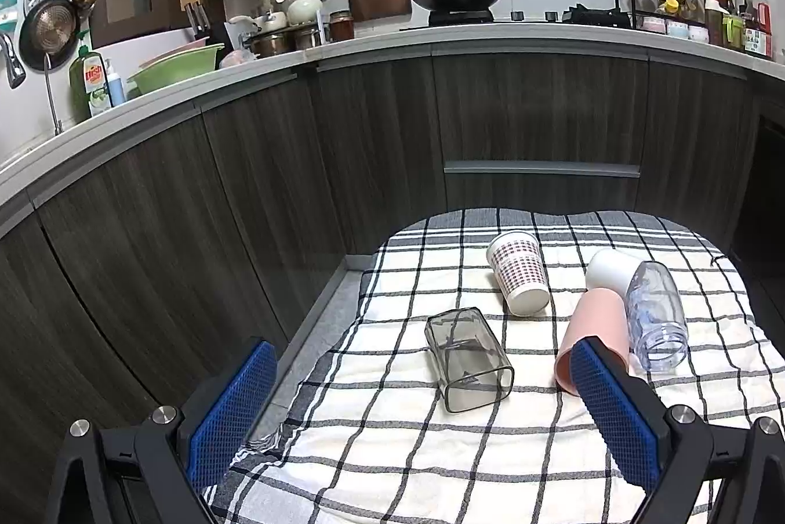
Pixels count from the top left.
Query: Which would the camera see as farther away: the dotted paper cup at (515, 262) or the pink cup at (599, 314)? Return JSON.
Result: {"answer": "dotted paper cup"}
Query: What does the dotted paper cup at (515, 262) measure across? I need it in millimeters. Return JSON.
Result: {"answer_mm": 61}
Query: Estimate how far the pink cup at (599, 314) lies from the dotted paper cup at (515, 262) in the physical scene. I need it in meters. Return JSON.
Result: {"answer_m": 0.13}
